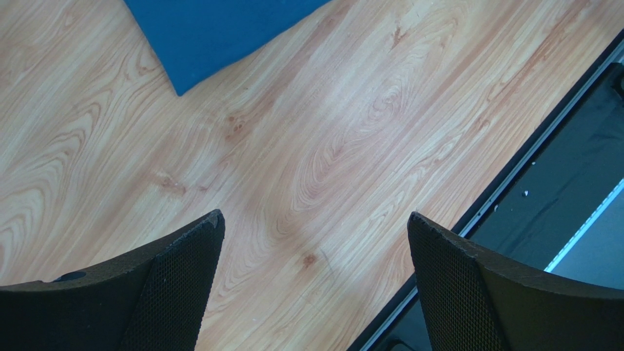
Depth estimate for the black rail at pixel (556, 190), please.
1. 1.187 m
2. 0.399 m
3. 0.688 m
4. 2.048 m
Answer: 2
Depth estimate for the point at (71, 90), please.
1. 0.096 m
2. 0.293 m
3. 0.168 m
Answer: 2
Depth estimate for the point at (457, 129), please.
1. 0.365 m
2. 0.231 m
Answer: 1
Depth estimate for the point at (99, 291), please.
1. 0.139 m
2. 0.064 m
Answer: 2
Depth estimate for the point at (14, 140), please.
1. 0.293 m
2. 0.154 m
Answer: 1
